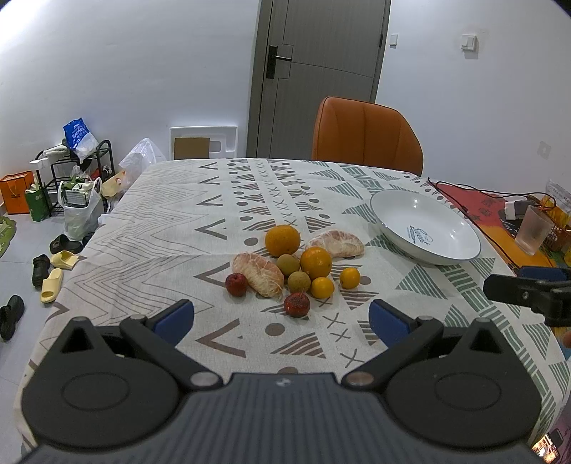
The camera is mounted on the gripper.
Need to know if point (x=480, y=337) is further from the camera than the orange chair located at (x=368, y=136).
nope

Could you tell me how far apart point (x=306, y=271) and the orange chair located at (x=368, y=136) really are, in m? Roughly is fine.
roughly 0.78 m

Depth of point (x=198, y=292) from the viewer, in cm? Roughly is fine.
It's about 26 cm away.

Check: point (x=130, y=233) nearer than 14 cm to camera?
nope

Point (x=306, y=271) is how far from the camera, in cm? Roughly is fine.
Around 29 cm.

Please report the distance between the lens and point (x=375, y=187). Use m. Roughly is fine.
Approximately 0.54 m.

